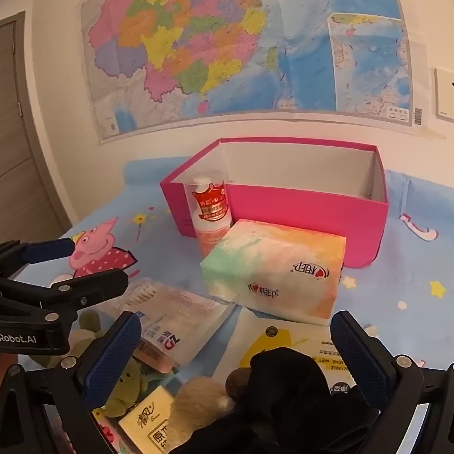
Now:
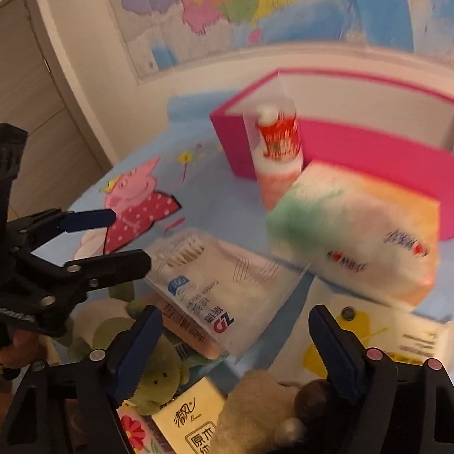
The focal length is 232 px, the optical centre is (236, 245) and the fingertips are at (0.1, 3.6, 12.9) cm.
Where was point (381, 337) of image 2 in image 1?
[302, 346]
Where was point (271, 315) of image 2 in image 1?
[208, 336]
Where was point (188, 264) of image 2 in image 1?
[143, 303]
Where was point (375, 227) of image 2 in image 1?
[283, 262]
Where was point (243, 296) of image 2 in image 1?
[186, 324]
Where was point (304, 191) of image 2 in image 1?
[229, 242]
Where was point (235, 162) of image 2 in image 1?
[180, 223]
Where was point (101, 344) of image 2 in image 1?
[74, 353]
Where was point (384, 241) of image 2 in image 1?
[290, 271]
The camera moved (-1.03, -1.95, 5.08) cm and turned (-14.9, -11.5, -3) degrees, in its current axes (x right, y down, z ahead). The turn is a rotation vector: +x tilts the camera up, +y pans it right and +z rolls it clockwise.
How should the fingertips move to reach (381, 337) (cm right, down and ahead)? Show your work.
In image 1: (302, 346)
Lens distortion: too large to triangulate
Depth by eye ≈ 11.8 cm
Right of the camera ≈ 9.3 cm
Down from the camera ≈ 5.9 cm
From the fingertips = (right, down, depth) − fingertips = (9.3, 5.9, 11.8) − (0.1, 3.6, 12.9) = (9.2, 2.3, -1.1) cm
Between the fingers? no
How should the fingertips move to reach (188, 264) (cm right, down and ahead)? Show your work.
In image 1: (143, 303)
Lens distortion: too large to triangulate
Depth by eye ≈ 17.7 cm
Right of the camera = (x − centre x) × depth ÷ focal length = (188 − 236) × 17.7 ÷ 232 = -3.7 cm
Down from the camera = (y − centre y) × depth ÷ focal length = (264 − 245) × 17.7 ÷ 232 = 1.4 cm
From the fingertips = (right, down, depth) − fingertips = (-3.7, 1.4, 17.7) − (0.1, 3.6, 12.9) = (-3.8, -2.2, 4.8) cm
Between the fingers? no
